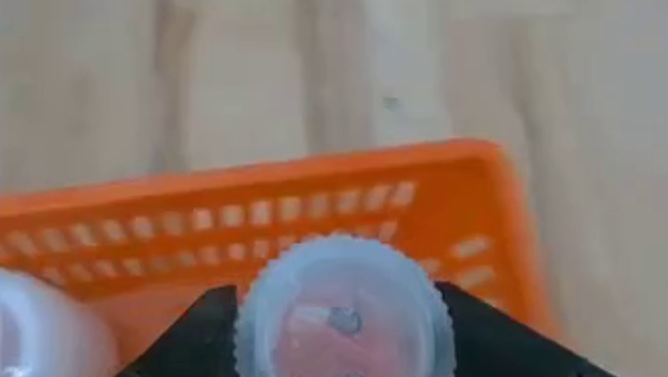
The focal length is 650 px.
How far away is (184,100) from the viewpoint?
20.5cm

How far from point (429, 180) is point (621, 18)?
12.6 centimetres

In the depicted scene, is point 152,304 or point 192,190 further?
point 152,304

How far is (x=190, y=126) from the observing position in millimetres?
203

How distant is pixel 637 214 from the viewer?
8.33 inches

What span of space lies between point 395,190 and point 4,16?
5.79 inches

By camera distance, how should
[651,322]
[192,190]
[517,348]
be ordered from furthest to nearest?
[651,322] > [192,190] > [517,348]

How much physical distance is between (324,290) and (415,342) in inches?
0.57

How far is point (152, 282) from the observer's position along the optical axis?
17.8cm

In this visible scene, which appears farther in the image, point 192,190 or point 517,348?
point 192,190

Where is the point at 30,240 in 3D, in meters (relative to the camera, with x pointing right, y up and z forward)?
(-0.070, -0.012, 0.142)

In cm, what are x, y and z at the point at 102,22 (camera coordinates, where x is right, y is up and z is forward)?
(-7.8, 5.6, 21.1)

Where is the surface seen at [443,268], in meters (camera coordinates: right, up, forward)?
(0.027, -0.020, 0.164)

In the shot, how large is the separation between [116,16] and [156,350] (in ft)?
0.533

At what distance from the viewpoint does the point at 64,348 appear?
12.8 cm

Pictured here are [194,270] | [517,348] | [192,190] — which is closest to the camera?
[517,348]

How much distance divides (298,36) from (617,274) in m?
0.125

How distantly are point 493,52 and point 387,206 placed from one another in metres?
0.090

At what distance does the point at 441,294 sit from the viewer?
10.0cm

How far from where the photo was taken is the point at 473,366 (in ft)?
0.278

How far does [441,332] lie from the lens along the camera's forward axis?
9.2cm

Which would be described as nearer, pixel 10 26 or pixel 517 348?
pixel 517 348

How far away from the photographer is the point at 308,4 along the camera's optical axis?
0.724 feet
